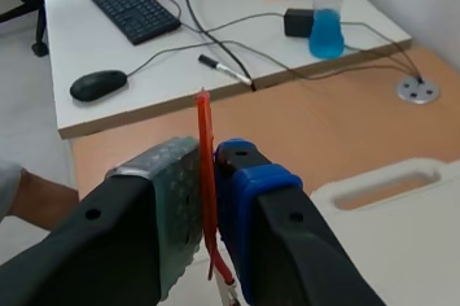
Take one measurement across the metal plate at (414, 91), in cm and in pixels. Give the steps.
Physical size ~ 7.2 cm
Edges: (396, 87), (438, 95)
Apparent size = sqrt((438 - 396)**2 + (95 - 87)**2) = 43 px
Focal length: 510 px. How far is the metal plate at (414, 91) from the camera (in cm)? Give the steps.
Distance = focal length * physical size / apparent size = 510 * 7.2 / 43 = 85.4 cm
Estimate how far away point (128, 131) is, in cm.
85.4
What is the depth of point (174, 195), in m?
0.11
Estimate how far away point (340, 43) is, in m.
0.96
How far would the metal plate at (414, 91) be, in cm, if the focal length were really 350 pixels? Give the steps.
Distance = focal length * physical size / apparent size = 350 * 7.2 / 43 = 58.6 cm
